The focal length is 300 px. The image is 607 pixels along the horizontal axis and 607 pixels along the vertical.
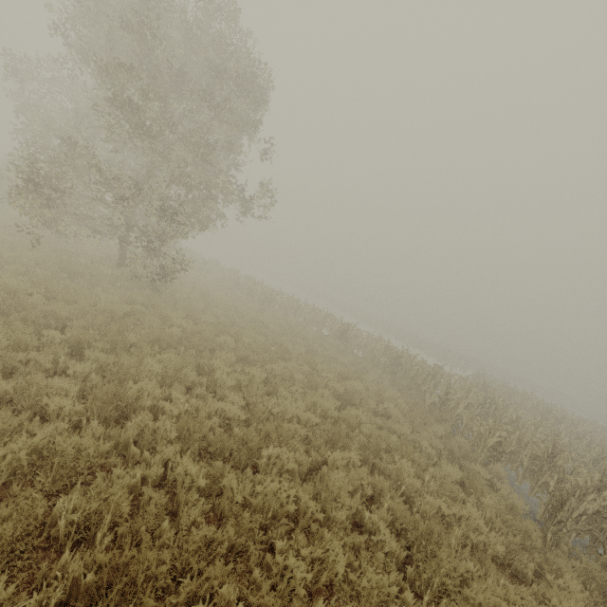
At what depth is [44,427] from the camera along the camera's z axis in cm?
406

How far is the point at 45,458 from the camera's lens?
366 cm

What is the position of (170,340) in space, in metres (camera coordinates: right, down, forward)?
(-3.70, 1.01, 8.42)

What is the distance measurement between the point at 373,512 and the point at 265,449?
217cm

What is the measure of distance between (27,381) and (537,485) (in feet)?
42.8

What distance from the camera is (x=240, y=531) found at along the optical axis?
3.85 m

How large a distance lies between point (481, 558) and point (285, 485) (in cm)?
361

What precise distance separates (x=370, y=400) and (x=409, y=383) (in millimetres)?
5950

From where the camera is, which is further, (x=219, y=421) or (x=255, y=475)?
(x=219, y=421)

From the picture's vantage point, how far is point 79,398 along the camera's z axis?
544 cm

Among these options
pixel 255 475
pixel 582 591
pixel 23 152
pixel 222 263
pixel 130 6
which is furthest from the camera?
pixel 222 263

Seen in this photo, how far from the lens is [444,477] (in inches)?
307

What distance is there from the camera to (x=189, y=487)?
449cm

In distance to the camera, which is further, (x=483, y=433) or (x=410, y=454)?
(x=483, y=433)

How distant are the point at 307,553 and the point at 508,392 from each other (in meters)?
24.0

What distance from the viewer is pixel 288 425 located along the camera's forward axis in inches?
264

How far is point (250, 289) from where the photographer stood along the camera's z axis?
23266 millimetres

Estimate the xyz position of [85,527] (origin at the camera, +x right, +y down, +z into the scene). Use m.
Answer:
(-2.46, 2.54, 3.43)

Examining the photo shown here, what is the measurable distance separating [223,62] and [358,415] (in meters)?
13.5

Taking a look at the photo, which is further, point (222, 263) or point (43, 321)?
point (222, 263)

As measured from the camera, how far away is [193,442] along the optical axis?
5098 mm

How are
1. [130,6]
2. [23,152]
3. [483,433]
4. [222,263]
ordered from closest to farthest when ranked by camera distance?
1. [483,433]
2. [130,6]
3. [23,152]
4. [222,263]

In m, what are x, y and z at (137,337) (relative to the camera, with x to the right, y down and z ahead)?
(-4.44, 0.90, 8.14)
